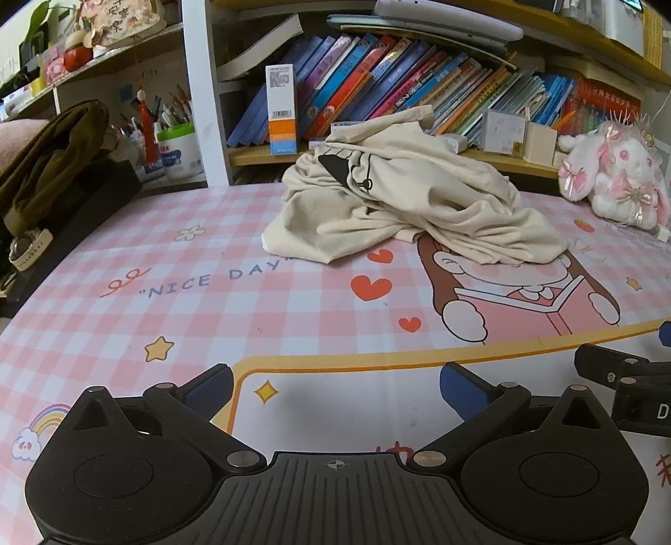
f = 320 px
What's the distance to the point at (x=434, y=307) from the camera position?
Around 23.3 cm.
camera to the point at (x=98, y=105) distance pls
Its depth is about 32.5 cm.
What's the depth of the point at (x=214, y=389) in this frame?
The camera is 11.2 cm from the point at (x=214, y=389).
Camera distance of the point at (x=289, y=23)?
It's about 37.3 cm away.
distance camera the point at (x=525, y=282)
25.3 cm.
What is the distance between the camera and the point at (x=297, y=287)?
It's about 25.5 cm away.
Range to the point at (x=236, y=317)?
The point at (x=236, y=317) sits about 22.7 cm away.
